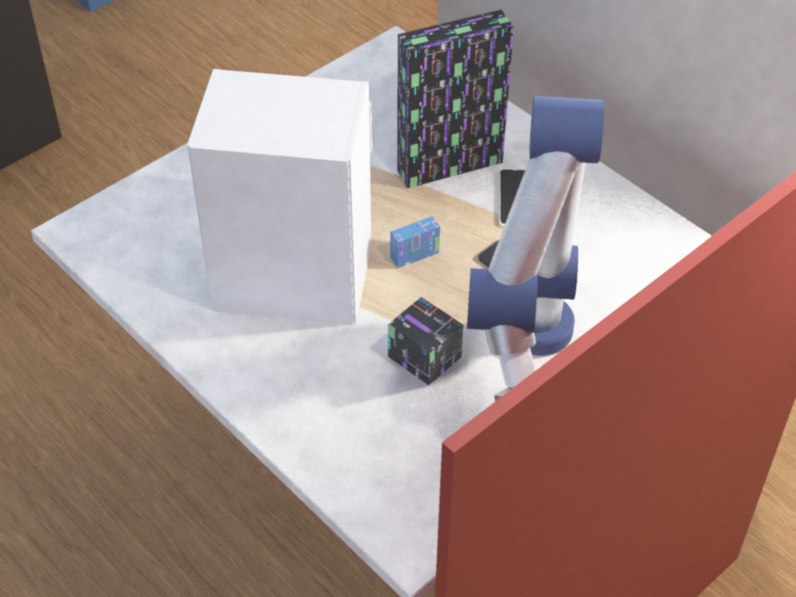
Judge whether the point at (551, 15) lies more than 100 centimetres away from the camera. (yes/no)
yes

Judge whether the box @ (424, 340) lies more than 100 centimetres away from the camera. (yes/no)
yes

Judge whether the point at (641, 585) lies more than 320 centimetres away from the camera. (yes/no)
no

